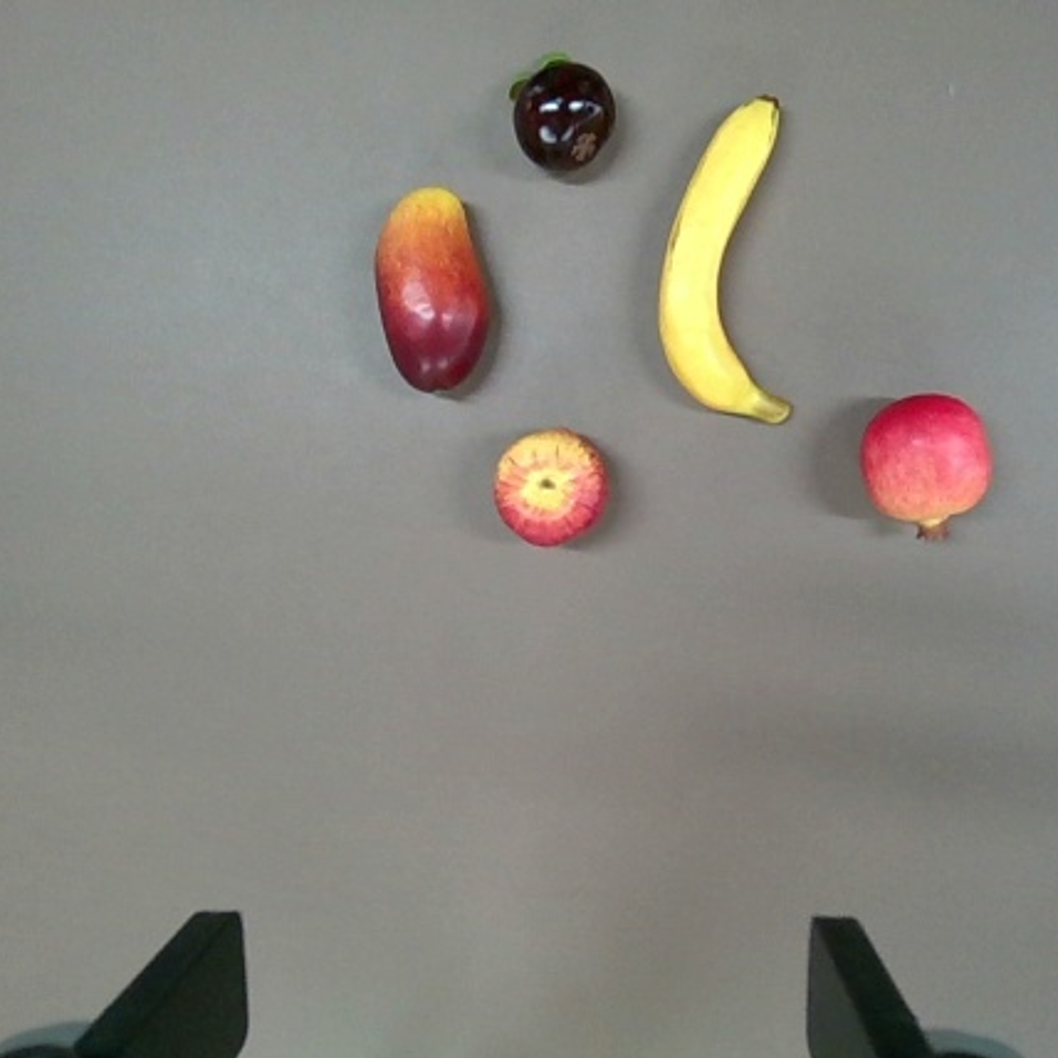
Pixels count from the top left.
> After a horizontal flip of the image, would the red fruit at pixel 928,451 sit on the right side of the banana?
No
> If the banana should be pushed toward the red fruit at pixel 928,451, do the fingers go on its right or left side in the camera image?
Left
